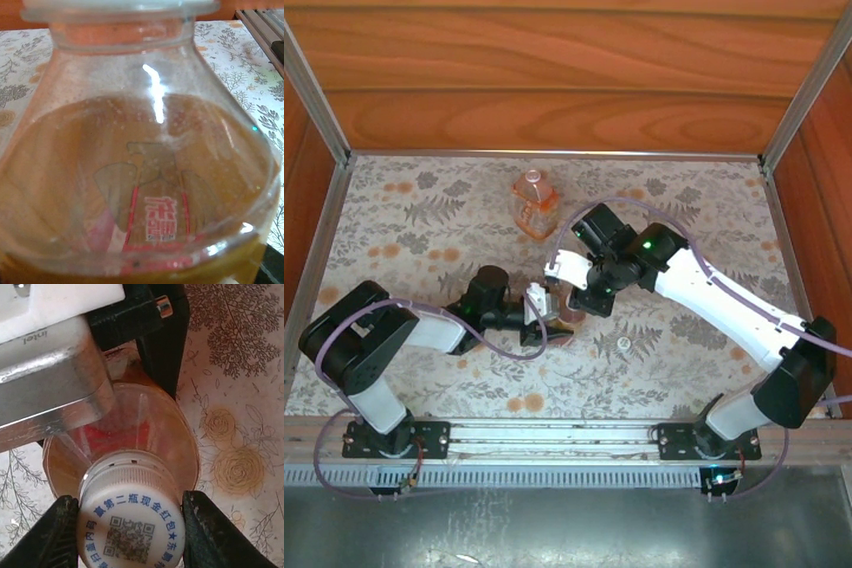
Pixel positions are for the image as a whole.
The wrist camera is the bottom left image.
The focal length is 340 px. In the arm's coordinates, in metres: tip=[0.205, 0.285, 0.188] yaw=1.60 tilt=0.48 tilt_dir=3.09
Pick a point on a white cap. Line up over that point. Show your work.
White cap: pixel (125, 536)
Going straight down, the gripper lands at: (129, 509)
Gap right in the image ≈ -0.001 m
Gap up in the image ≈ -0.005 m
Image right, in the arm's axes = (cos(yaw), sin(yaw)) = (cos(1.60), sin(1.60)) = (-0.029, 1.000)
Image up, in the arm's axes = (-sin(yaw), cos(yaw)) = (-1.000, -0.029)
Move = gap right * image right + gap up * image up = -0.001 * (-0.029, 1.000) + (-0.005) * (-1.000, -0.029) = (0.005, -0.001) m
Goal = tip + move = (0.205, 0.285) + (0.005, -0.001) = (0.210, 0.284) m
Distance to move = sqrt(0.005^2 + (-0.001)^2) = 0.005 m
Lined up to begin with (within 0.02 m)? 0.005 < 0.02, so yes
